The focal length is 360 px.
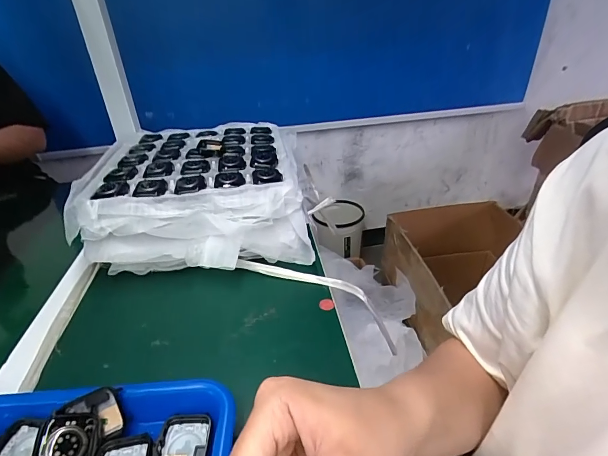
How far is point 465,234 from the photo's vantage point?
3.319 ft

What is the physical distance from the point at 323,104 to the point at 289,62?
28.1cm

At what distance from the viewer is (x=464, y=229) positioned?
3.296 feet

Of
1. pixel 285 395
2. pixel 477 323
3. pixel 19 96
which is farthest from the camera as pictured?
pixel 19 96

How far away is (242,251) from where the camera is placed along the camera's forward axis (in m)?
0.442

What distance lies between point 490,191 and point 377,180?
52.1 centimetres

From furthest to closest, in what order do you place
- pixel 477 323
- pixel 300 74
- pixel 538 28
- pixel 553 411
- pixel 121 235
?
pixel 538 28
pixel 300 74
pixel 121 235
pixel 477 323
pixel 553 411

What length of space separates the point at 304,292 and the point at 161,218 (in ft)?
0.625

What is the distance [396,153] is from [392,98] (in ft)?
0.599

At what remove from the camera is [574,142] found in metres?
1.153

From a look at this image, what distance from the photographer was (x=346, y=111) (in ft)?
3.658

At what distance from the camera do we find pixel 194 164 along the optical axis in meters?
0.491

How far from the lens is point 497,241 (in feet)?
3.379

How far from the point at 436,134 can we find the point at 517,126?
0.358 m

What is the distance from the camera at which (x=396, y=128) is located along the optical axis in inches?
44.07

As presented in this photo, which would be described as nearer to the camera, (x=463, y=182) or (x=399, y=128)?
(x=399, y=128)

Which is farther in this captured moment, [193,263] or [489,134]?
[489,134]

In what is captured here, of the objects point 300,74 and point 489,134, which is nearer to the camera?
point 300,74

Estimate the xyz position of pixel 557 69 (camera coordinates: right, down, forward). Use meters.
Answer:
(0.844, -0.525, 1.194)

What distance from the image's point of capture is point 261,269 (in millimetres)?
447

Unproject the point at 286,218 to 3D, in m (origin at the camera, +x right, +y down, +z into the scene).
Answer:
(-0.022, -0.011, 0.450)

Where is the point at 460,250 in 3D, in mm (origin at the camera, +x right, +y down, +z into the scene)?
(452, 66, 1037)

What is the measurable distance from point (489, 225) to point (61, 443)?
1.038 metres
